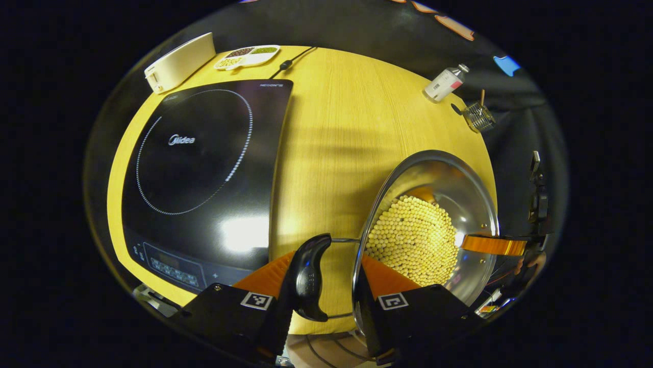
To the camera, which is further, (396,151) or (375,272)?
(396,151)

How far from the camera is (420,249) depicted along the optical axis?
17.6 centimetres

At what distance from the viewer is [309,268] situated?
0.107m

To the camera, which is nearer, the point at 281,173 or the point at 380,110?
the point at 281,173

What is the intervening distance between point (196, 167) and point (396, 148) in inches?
11.67

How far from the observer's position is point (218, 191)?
142mm

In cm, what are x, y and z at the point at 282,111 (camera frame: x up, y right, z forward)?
(10.8, -5.6, 18.1)

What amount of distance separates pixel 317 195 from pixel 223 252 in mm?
139

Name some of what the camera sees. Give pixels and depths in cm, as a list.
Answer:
- pale beans (413, 240): 17.9 cm
- induction cooktop (199, 168): 14.0 cm

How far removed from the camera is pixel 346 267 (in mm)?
192

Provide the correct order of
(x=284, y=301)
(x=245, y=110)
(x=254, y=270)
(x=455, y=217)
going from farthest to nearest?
(x=455, y=217) > (x=245, y=110) > (x=254, y=270) > (x=284, y=301)

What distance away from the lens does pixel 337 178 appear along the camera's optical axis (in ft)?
0.730

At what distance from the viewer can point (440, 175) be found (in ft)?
0.575

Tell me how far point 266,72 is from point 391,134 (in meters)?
0.296

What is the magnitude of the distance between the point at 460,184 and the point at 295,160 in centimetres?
24.3

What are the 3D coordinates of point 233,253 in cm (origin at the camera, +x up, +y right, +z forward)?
(-7.6, -9.3, 13.2)

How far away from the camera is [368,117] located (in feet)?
0.879

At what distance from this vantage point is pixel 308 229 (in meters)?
0.199
